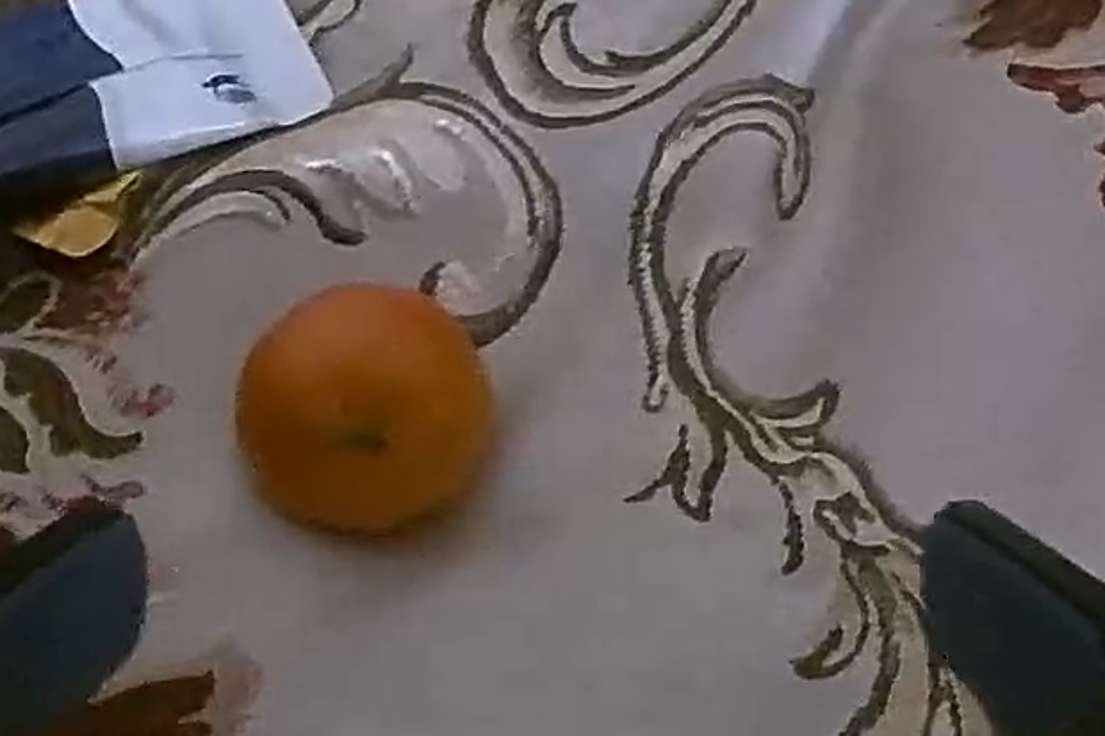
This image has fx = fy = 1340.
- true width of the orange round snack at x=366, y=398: 37 mm
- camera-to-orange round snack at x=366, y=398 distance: 182 mm
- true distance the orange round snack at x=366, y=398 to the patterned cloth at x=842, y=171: 90 mm
